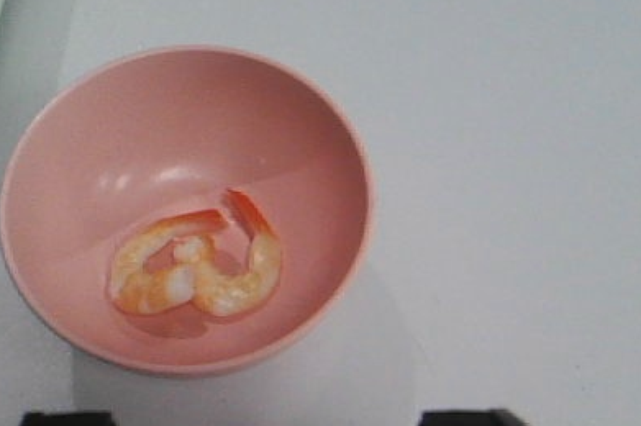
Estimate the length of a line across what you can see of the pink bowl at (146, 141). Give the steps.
True size ≈ 13.3 cm
Edge pixels: (0, 210), (371, 210)
Size in the image = 371 − 0 = 371 px
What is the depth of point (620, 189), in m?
0.36
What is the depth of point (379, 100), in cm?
38.2
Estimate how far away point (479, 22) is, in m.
0.40
